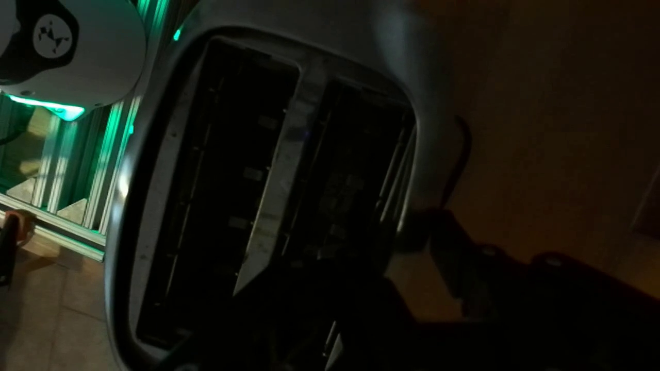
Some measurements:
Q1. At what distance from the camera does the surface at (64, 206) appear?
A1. 467 millimeters

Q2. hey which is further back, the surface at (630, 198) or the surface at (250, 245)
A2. the surface at (630, 198)

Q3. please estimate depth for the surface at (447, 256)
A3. 146 millimeters

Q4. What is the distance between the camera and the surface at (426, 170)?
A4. 151 millimeters

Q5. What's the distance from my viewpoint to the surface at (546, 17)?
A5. 290 millimeters

